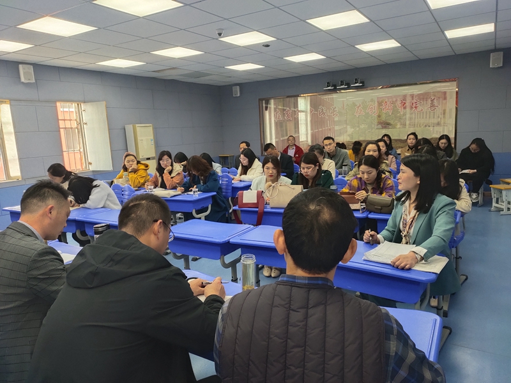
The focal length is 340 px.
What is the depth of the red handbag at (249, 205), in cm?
298.2
